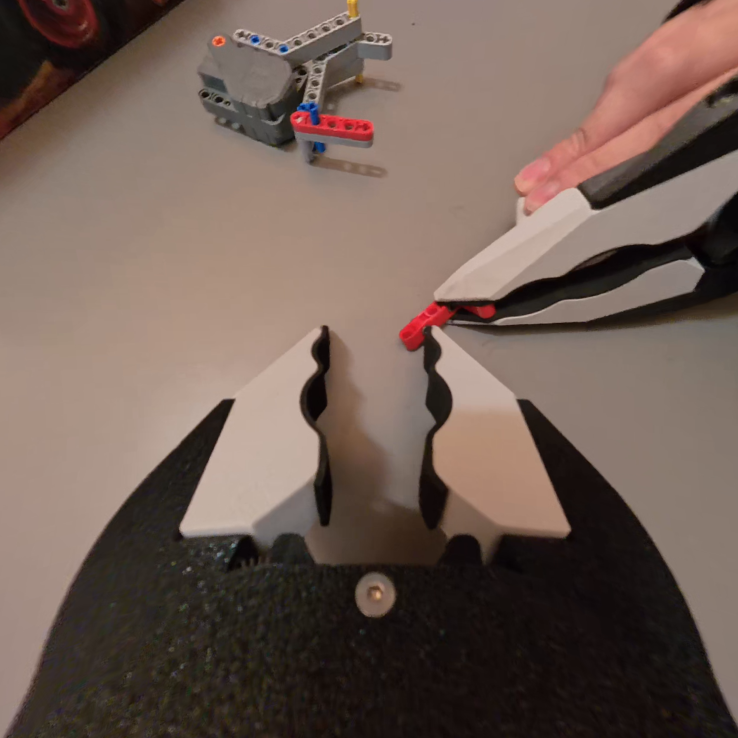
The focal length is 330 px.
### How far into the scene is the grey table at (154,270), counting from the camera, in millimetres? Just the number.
162

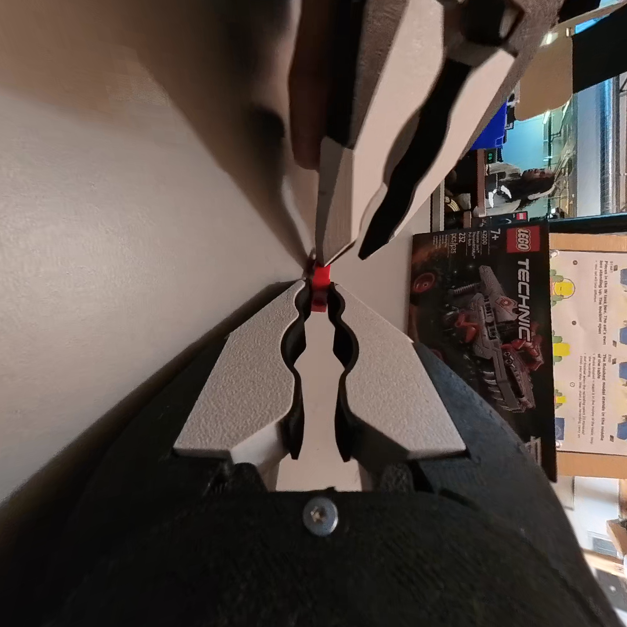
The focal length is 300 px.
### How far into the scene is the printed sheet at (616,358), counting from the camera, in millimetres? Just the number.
406

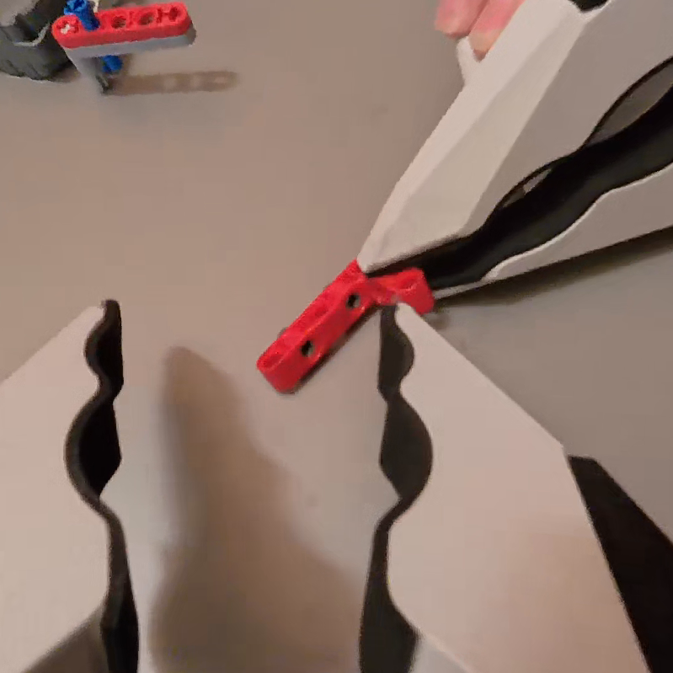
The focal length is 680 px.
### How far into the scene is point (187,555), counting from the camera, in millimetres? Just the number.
149

